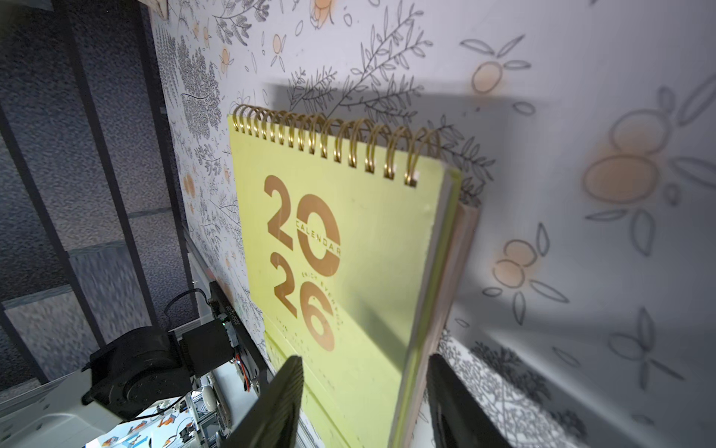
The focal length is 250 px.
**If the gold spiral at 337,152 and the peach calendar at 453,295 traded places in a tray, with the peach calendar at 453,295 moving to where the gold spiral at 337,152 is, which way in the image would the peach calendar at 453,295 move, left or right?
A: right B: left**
B

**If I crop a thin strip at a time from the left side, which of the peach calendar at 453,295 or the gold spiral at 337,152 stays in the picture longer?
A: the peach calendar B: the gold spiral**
A

